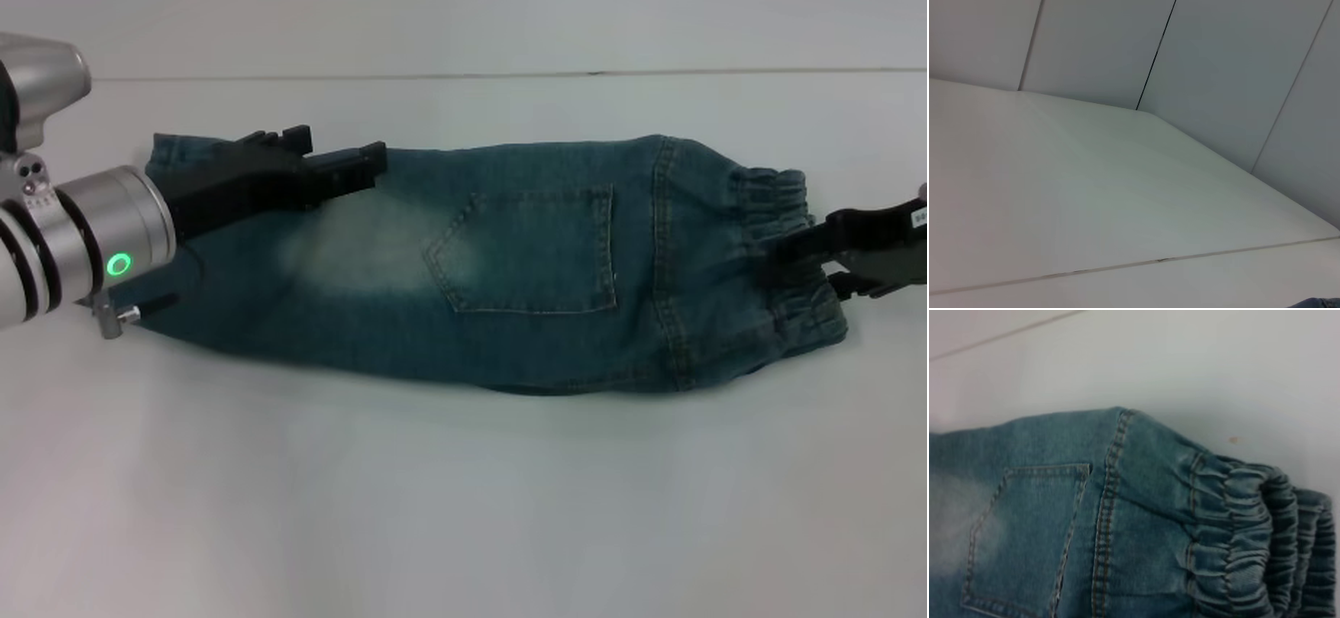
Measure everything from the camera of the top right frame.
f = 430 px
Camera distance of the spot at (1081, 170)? Roughly 62.2 centimeters
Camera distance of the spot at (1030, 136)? Roughly 68.8 centimeters
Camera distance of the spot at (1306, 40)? Roughly 84.8 centimeters
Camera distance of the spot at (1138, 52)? Roughly 104.7 centimeters
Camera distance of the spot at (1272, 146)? Roughly 88.8 centimeters
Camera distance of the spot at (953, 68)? Roughly 81.2 centimeters
